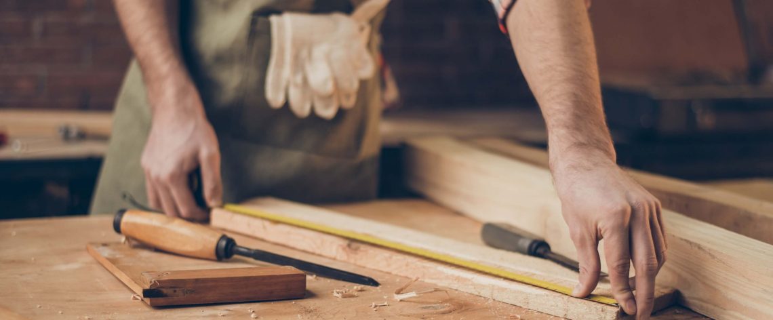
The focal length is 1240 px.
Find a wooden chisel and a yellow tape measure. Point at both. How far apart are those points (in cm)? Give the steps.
Wooden chisel: pixel (210, 244), depth: about 134.0 cm
Yellow tape measure: pixel (412, 250), depth: about 134.4 cm
Offset in the image plane: about 21.9 cm
Depth offset = 134.4 - 134.0 = 0.4 cm
Straight-line distance = sqrt(offset in the image plane^2 + depth offset^2) = sqrt(21.9^2 + 0.4^2) = 21.9 cm
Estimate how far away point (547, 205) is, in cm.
144.3
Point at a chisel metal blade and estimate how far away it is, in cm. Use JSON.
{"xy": [304, 266], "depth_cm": 130.8}
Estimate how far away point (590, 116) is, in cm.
127.9
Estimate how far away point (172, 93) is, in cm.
153.3
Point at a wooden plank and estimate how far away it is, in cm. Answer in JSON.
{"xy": [194, 278], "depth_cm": 120.2}
